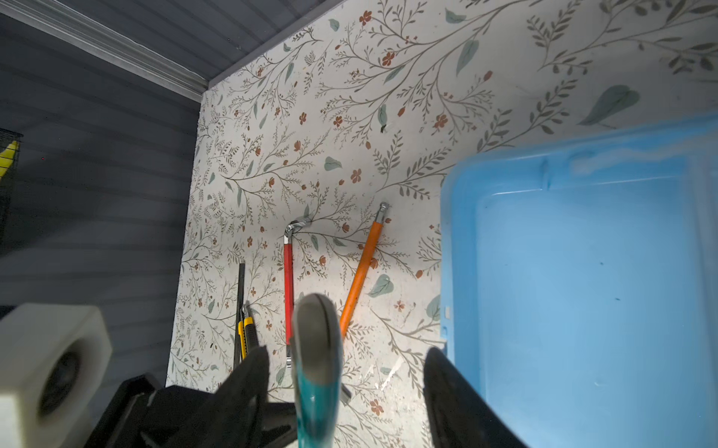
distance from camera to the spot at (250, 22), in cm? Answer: Roughly 46.9 cm
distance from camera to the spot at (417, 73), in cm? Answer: Roughly 27.0 cm
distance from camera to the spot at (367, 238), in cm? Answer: Roughly 28.8 cm
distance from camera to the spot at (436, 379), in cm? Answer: Roughly 8.1 cm
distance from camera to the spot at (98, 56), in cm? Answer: Roughly 52.3 cm
